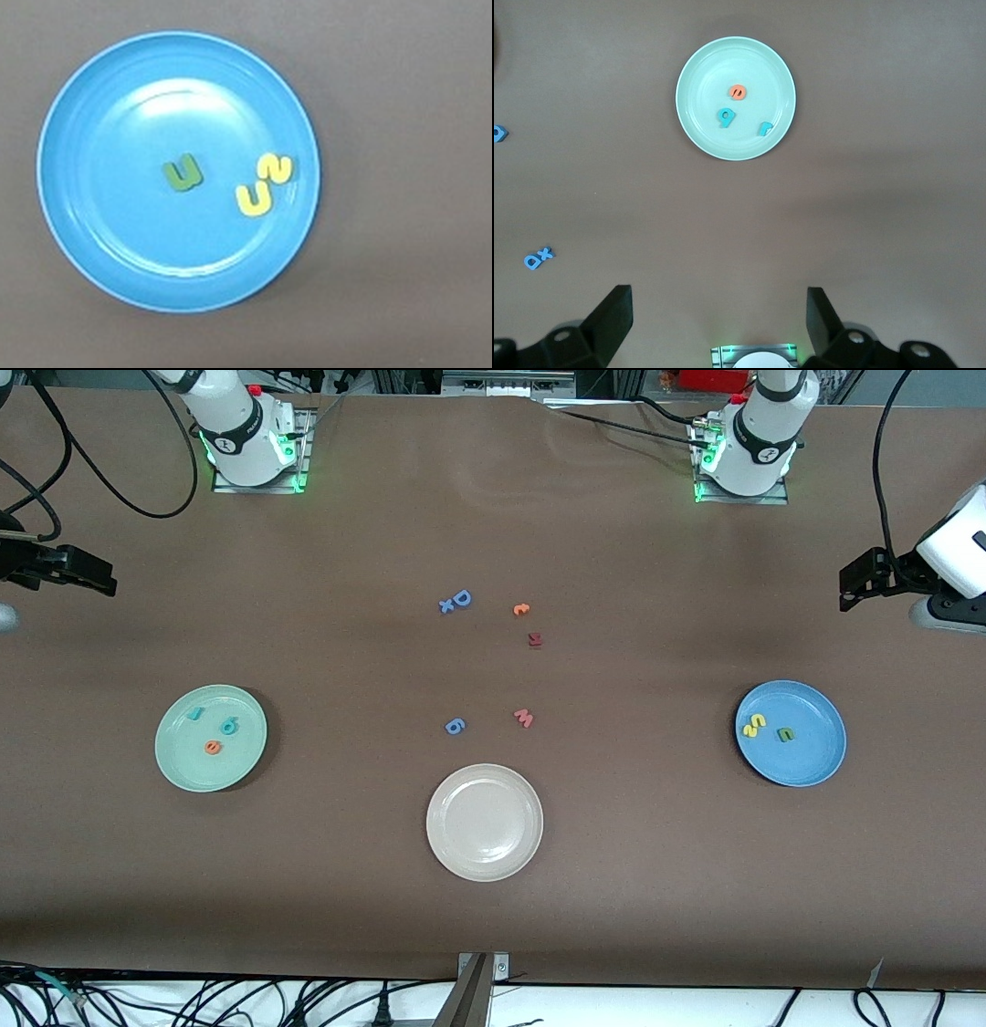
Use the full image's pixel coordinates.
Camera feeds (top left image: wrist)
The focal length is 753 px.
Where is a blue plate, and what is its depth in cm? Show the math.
Pixel: (100, 182)
Edge pixels: (38, 172), (320, 172)
Size in the image = 320 - 38 = 282 px
Real size ≈ 19.9 cm
Distance from the camera = focal length × real size / size in the image = 753 × 19.9 / 282 = 53.1 cm
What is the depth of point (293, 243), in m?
0.534
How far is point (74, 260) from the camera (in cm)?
53.5
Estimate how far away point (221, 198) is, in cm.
54.5
